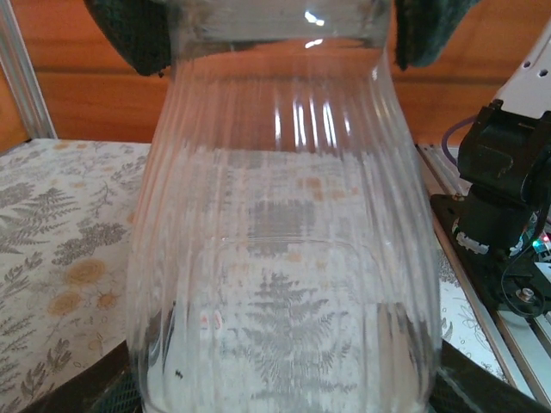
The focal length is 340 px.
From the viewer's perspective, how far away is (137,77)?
2.085ft

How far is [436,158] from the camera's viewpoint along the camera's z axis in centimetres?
59.7

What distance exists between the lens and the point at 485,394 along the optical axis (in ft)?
0.186

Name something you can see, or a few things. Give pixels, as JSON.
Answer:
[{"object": "clear ribbed bottle", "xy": [281, 241]}]

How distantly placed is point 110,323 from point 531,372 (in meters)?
0.346

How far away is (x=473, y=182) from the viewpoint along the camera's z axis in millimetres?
335

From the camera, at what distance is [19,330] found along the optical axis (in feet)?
0.939

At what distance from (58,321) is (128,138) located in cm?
48.7

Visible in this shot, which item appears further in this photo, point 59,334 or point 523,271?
point 523,271

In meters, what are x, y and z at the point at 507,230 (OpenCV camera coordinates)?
(0.235, 0.025, 0.338)

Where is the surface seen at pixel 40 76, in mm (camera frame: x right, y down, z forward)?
(-466, -257, 658)

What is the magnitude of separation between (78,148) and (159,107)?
170 millimetres

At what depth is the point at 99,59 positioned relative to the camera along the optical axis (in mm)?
627

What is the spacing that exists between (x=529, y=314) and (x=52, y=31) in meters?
0.824

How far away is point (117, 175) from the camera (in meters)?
0.538

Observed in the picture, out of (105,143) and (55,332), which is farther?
(105,143)

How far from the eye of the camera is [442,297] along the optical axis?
325 mm

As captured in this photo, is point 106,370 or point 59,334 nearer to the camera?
point 106,370
